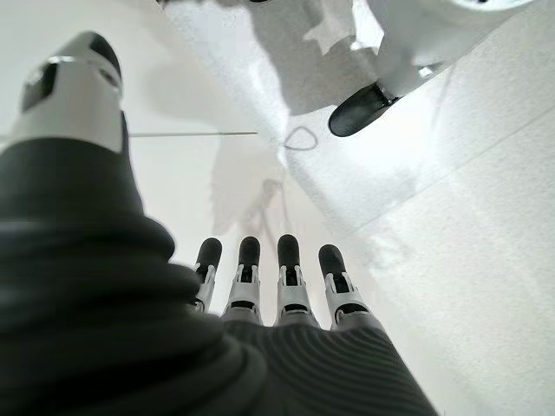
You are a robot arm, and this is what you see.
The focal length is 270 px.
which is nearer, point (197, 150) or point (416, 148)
Point (197, 150)
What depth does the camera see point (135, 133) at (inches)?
7.8 inches
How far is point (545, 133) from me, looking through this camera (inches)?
17.9 inches
